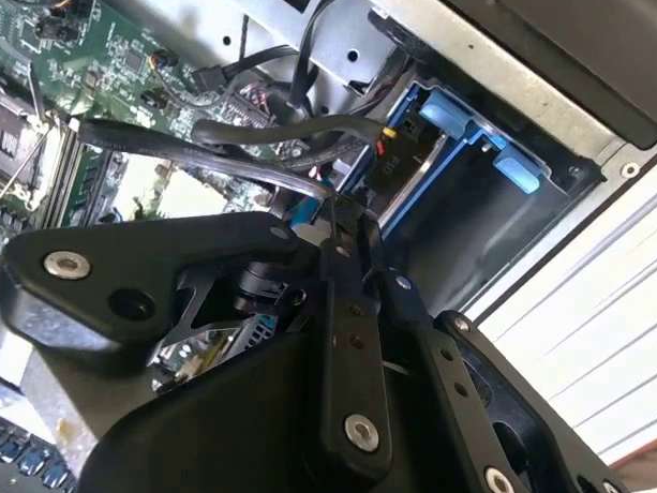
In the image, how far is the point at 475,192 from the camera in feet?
0.804

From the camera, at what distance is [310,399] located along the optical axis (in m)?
0.071

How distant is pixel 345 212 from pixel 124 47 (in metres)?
0.244

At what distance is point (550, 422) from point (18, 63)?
0.397 m

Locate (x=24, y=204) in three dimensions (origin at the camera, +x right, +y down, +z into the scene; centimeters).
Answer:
(-26.5, -3.7, 36.8)

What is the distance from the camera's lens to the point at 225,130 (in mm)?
153

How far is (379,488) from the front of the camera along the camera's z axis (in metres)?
0.064

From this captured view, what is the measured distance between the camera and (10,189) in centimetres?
36.3

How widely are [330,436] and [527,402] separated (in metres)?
0.054

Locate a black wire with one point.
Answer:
(250, 172)

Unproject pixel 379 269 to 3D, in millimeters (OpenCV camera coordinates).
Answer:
(15, 7, 125)

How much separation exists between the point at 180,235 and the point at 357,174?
0.095 m

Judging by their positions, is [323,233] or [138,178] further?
[138,178]

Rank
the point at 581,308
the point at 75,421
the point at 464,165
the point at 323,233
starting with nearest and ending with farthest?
the point at 75,421 → the point at 323,233 → the point at 464,165 → the point at 581,308

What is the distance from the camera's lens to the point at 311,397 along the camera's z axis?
0.235 ft

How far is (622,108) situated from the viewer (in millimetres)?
119

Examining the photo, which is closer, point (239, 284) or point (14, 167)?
point (239, 284)

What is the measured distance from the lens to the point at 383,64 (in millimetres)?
192
